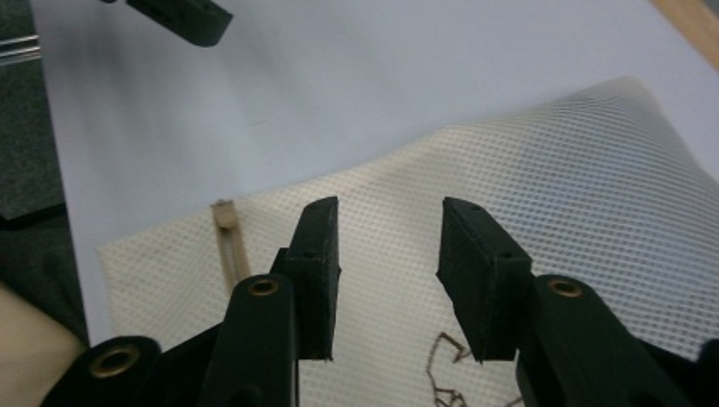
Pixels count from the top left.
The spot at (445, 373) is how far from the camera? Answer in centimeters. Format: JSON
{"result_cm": 18.8}
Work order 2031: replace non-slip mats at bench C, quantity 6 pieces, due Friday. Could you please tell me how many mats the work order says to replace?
The work order says to replace 6 pieces.
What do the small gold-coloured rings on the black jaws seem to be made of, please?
They seem to be made of metal.
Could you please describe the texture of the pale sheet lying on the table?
It has a regular, grid-like mesh texture.
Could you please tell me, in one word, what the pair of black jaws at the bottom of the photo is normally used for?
Gripping
